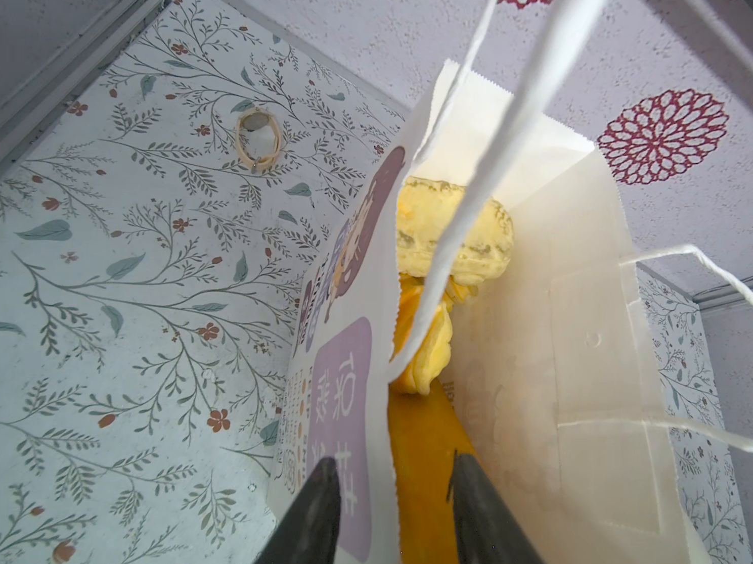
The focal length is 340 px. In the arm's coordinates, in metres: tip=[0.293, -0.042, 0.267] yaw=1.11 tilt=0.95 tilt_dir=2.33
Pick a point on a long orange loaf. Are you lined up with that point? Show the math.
Long orange loaf: pixel (423, 452)
Going straight down, the gripper lands at: (396, 477)
Gap right in the image ≈ 0.056 m
Gap up in the image ≈ 0.001 m
Image right, in the arm's axes = (cos(yaw), sin(yaw)) = (cos(1.11), sin(1.11)) = (0.445, 0.896)
Image up, in the arm's axes = (-sin(yaw), cos(yaw)) = (-0.896, 0.445)
Move = gap right × image right + gap up × image up = 0.056 × (0.445, 0.896) + 0.001 × (-0.896, 0.445) = (0.024, 0.051) m
Goal = tip + move = (0.293, -0.042) + (0.024, 0.051) = (0.317, 0.009) m
Length of the move = √(0.024² + 0.051²) = 0.056 m
Lined up (within 0.02 m)? 0.056 ≥ 0.02, so no
